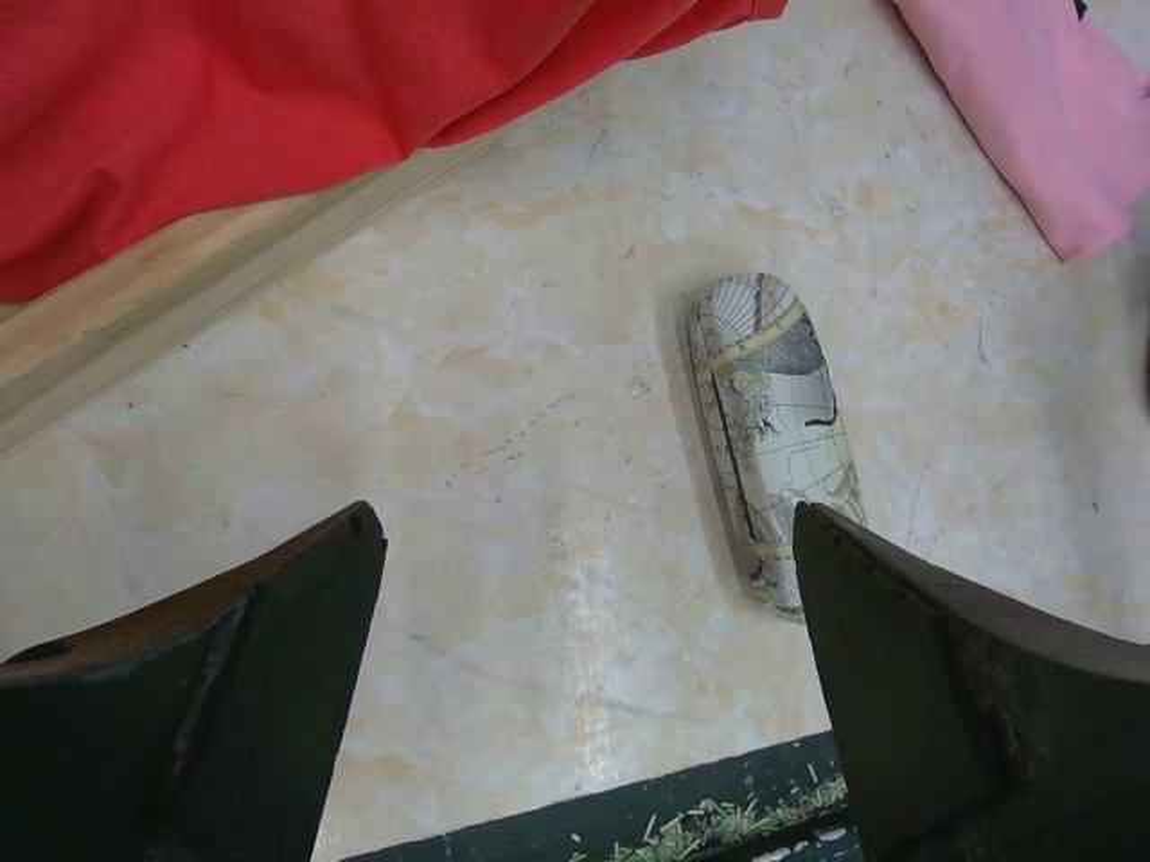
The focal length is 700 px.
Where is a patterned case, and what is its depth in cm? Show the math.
Position in the image: (777, 431)
Opposite edges: (716, 462), (844, 426)
Size in the image = √((844 − 716)² + (462 − 426)²) = 133 px
Physical size ≈ 6.1 cm
Depth = focal length × physical size / size in the image = 700 × 6.1 / 133 = 32.1 cm
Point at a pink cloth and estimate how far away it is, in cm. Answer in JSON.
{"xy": [1052, 97], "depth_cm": 44.3}
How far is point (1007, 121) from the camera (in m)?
0.43
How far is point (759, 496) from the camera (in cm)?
29.5
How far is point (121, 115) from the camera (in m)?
0.20
